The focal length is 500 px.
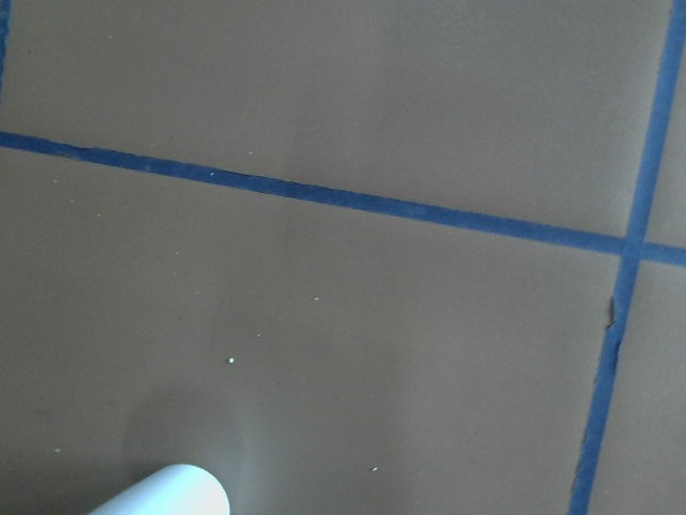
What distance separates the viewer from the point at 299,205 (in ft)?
0.98

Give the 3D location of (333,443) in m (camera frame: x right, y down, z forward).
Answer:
(-0.006, 0.114, 0.302)

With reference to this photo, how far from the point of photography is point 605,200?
0.28m

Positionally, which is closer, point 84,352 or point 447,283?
point 447,283

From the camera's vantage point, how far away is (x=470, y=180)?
28.4 cm

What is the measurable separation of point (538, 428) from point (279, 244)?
0.19m

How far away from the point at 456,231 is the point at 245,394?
0.16 m

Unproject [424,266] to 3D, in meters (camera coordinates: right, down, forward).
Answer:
(0.047, 0.006, 0.290)

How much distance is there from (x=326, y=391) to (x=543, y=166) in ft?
0.60

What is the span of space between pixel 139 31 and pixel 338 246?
0.593 ft

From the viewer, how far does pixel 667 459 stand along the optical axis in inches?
10.93

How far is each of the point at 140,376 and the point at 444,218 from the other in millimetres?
214

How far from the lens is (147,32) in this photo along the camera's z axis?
1.000 ft

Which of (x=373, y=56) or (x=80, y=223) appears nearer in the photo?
(x=373, y=56)

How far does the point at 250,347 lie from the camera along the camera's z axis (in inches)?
12.04

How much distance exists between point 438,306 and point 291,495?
14.9 centimetres

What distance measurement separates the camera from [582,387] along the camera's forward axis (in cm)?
28.2

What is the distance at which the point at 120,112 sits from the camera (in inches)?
12.18

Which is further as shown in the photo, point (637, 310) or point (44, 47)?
point (44, 47)

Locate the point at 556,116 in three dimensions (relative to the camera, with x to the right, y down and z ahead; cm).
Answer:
(11.9, -7.8, 27.7)

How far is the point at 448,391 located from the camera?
0.29 metres
